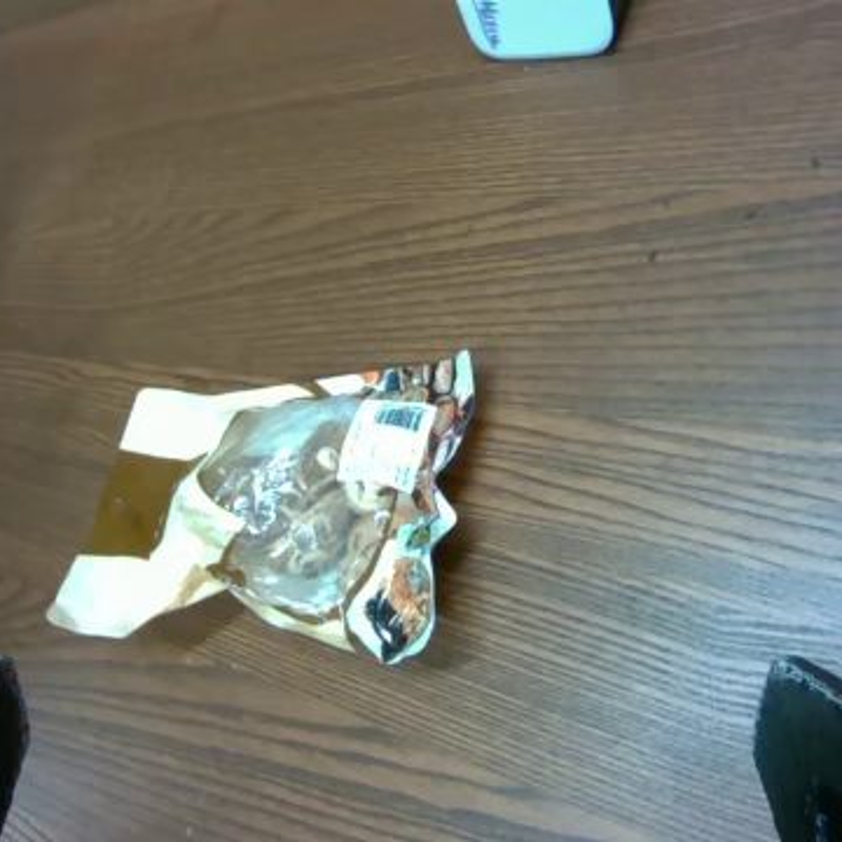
**does the white barcode label fall within 0.17 metres of gripper tips**
no

